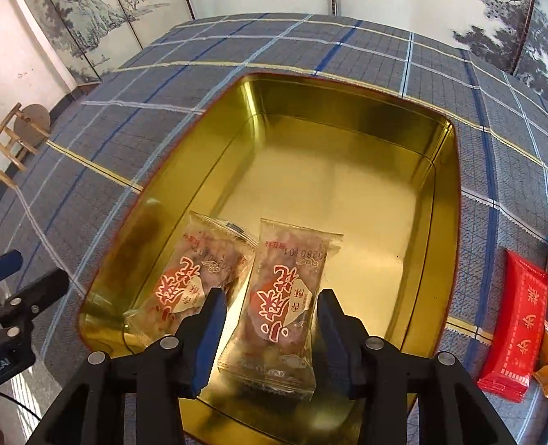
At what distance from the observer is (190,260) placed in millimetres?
144

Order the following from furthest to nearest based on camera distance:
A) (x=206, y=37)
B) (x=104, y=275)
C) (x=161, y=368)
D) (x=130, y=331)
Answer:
(x=206, y=37), (x=130, y=331), (x=104, y=275), (x=161, y=368)

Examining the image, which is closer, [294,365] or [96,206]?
[294,365]

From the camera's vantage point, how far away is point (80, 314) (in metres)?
0.11

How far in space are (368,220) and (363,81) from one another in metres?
0.18

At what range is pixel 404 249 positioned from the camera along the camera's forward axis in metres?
0.15

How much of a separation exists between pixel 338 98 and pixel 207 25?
48.1 centimetres

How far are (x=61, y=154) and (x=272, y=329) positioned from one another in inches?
15.79

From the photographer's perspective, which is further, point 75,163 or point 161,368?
point 75,163

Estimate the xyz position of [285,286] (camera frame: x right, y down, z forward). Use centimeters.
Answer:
(0.6, 3.4, 13.2)

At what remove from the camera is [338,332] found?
8.3 cm

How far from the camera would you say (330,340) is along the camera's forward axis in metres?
0.09

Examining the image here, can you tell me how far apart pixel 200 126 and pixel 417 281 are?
182 millimetres

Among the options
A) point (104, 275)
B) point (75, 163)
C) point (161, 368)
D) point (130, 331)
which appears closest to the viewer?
point (161, 368)

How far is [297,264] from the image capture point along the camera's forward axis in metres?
0.14

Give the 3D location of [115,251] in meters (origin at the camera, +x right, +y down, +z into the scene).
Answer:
(-0.094, 0.017, 0.128)

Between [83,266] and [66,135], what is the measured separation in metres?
0.30

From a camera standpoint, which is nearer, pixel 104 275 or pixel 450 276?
pixel 450 276

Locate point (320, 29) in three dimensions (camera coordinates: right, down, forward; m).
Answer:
(0.082, -0.335, 0.338)

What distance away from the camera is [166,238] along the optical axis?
17.5 cm

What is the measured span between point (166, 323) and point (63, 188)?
25.4 centimetres

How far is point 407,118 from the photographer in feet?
0.53

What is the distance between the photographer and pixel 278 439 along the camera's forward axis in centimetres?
10.7
